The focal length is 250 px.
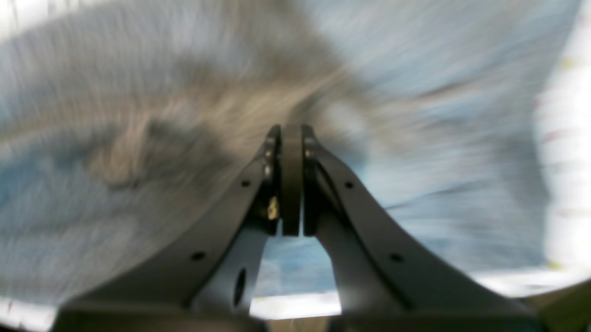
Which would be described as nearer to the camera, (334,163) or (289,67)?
(334,163)

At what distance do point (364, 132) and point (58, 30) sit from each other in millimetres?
201

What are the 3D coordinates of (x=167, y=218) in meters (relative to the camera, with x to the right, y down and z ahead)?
(-0.095, 0.038, 0.185)

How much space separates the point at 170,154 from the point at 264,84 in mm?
80

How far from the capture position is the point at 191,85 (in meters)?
0.160

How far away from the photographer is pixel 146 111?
0.164m

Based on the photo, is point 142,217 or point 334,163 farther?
point 142,217

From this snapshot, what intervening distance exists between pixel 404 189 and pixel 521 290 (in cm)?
13.0

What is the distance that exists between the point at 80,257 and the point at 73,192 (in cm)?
5.6

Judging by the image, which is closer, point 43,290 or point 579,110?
point 579,110

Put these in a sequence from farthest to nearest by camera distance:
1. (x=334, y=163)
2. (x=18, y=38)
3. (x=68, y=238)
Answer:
1. (x=68, y=238)
2. (x=18, y=38)
3. (x=334, y=163)

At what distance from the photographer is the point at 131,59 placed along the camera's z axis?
0.157 m

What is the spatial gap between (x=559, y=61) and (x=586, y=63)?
0.68 inches

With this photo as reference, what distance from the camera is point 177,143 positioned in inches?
6.68

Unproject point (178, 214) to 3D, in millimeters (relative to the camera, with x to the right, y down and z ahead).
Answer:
(-86, 35, 184)

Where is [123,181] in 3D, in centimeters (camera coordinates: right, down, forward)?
(-12.2, 1.1, 17.8)

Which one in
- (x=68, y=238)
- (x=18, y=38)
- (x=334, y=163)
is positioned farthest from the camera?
(x=68, y=238)

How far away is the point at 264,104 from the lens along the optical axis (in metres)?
0.163

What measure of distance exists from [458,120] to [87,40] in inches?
9.50

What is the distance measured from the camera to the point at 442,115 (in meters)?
0.167

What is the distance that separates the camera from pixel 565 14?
14.4cm

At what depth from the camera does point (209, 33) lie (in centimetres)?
15.2

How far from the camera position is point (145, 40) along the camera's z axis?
0.154 metres
